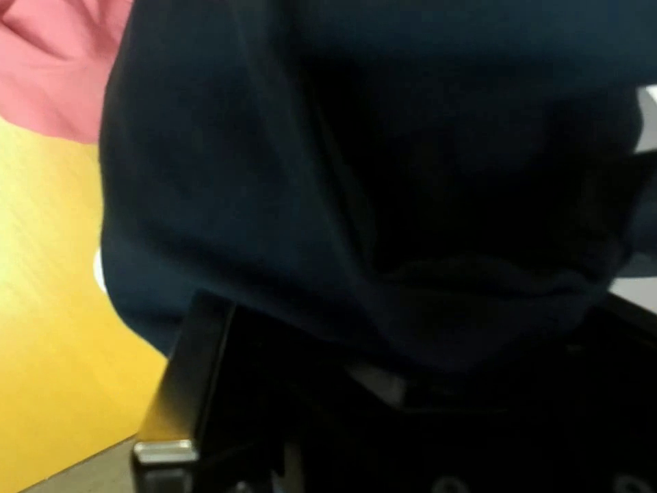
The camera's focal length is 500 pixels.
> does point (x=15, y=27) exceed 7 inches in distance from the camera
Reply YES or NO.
YES
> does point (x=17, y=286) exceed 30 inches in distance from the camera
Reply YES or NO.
NO
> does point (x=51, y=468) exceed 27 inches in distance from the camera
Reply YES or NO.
NO
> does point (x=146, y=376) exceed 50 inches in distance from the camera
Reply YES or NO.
NO
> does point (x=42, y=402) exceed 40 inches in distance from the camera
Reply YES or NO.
NO
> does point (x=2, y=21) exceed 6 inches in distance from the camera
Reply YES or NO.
YES
